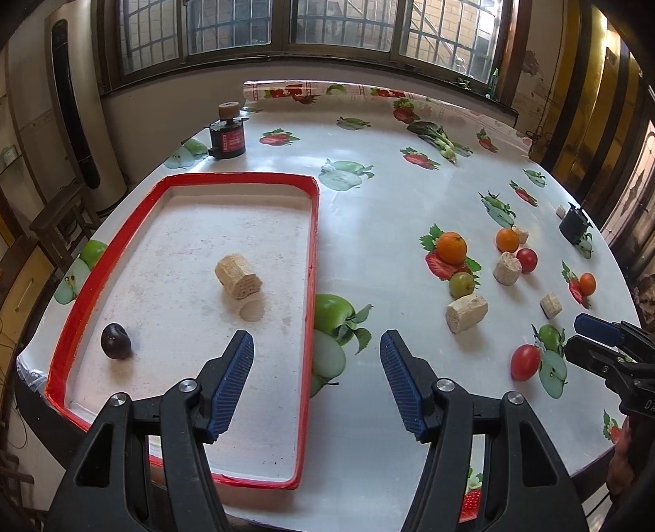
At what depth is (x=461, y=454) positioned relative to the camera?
45mm

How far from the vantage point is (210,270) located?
22.0 cm

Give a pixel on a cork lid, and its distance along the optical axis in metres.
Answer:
(229,110), 0.322 metres

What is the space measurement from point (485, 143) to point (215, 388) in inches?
32.93

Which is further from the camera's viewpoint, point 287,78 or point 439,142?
point 287,78

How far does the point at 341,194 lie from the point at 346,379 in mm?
230

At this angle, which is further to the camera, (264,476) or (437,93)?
(437,93)

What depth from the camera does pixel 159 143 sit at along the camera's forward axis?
139.1 centimetres

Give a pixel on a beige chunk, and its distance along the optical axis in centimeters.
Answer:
(239, 277), 18.9 centimeters

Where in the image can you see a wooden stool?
(59,221)

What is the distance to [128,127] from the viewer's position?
1241 millimetres

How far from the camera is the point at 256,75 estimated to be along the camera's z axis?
108.9 cm

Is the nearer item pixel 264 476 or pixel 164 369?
pixel 264 476

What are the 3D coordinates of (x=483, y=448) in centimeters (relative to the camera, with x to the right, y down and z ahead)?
(12.7, 14.4, 13.5)

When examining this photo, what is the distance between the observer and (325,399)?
0.16 m

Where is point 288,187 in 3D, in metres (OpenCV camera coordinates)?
(-0.047, -0.096, 0.300)

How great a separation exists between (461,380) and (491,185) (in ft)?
1.34

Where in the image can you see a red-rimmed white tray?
(309,262)

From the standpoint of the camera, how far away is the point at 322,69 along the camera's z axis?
1.06 m

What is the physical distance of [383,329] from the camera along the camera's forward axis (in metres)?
0.20

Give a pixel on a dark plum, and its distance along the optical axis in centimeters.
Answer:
[115,347], 13.6 centimeters

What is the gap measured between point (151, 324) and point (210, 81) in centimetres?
156.1
